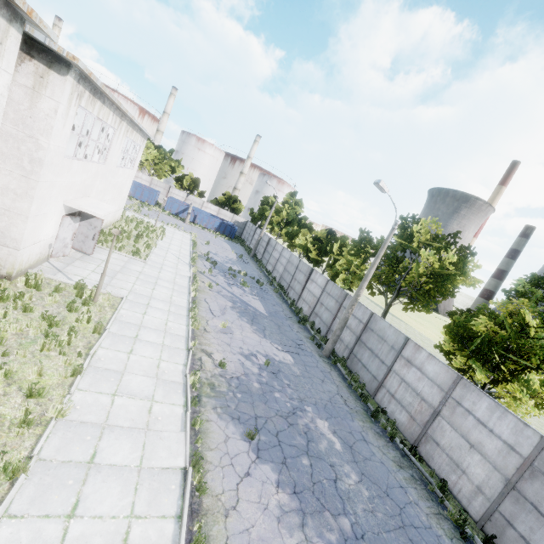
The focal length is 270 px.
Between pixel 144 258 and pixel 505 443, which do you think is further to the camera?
pixel 144 258

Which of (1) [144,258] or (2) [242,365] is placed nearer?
(2) [242,365]

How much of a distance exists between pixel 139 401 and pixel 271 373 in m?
5.88

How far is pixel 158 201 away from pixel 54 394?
4621 cm

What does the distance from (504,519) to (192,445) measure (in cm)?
995

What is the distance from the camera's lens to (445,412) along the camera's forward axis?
11.0 meters

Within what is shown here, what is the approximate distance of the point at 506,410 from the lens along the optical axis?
9336 millimetres

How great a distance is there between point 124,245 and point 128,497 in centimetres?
1717

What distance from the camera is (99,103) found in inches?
471

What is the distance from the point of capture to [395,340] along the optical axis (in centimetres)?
1420

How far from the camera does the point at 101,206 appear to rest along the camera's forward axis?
14047mm

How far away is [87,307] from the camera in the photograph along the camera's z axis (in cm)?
1042

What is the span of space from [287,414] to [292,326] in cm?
918

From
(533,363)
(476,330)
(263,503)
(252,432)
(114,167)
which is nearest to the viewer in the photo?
(263,503)

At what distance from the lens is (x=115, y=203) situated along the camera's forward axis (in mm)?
21297

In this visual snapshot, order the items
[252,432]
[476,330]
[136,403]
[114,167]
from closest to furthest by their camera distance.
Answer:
[136,403]
[252,432]
[476,330]
[114,167]

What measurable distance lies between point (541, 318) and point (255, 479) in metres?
12.5

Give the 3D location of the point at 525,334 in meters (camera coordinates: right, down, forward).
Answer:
(10.46, 2.58, 11.22)

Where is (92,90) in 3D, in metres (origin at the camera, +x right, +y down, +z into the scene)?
(-7.17, -7.23, 10.84)

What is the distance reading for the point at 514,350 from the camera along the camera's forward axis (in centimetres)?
1195

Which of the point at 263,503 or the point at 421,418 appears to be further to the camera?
the point at 421,418

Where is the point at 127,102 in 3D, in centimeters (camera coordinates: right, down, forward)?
(-3612, -4251, 6819)

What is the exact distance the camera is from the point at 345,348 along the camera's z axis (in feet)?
56.6
